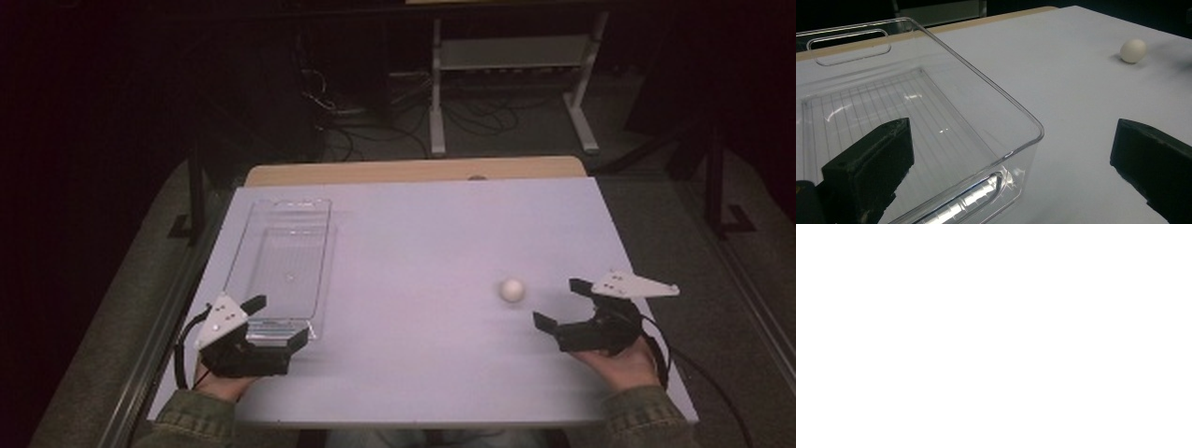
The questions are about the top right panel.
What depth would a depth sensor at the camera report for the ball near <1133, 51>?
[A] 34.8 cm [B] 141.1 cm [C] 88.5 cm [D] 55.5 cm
A
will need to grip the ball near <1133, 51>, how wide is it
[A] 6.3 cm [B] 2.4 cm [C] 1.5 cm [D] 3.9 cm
D
